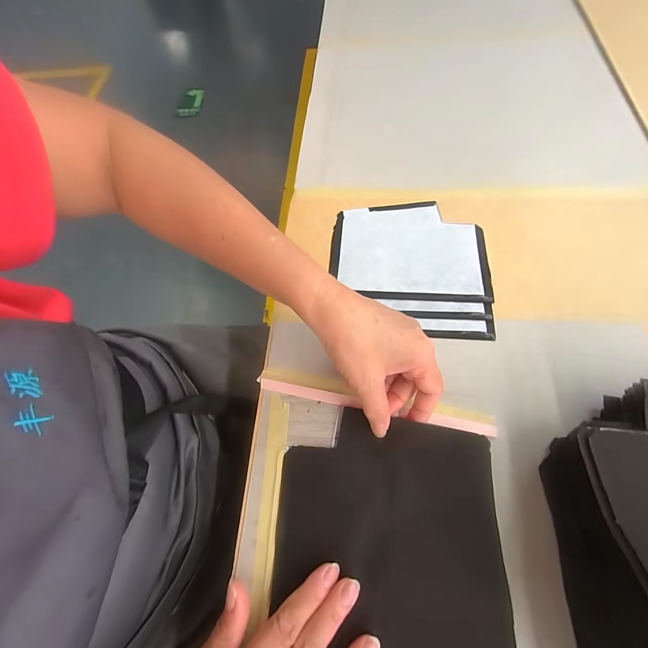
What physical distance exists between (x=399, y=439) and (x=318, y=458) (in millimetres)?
73

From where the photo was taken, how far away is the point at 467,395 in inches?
11.45

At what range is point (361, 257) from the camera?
36.2 cm

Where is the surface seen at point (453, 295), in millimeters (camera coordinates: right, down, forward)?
(136, -30, 330)

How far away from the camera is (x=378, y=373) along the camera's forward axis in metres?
0.234

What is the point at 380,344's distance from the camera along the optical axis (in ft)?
0.732

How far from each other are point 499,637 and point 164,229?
38.9 cm

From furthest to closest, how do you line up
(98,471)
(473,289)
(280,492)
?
1. (473,289)
2. (280,492)
3. (98,471)

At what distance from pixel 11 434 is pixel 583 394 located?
0.413m

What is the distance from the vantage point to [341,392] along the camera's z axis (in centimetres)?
29.8

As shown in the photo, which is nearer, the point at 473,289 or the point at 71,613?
the point at 71,613

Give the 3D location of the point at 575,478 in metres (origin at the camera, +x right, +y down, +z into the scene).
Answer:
(0.203, 0.125, 0.253)

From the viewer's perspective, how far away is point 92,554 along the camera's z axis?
7.72 inches

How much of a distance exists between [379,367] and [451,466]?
0.360ft

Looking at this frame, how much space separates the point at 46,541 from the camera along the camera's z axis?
0.555 feet

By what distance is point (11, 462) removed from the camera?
159 millimetres

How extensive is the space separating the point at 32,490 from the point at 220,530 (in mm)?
239

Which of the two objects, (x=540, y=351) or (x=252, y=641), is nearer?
(x=252, y=641)

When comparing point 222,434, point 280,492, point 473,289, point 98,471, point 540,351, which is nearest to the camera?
point 98,471

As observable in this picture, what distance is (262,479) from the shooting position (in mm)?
274

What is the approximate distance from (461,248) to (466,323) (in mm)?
91

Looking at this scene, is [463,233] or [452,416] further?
[463,233]

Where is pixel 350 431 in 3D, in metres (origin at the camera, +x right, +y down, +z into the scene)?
(0.024, 0.097, 0.282)
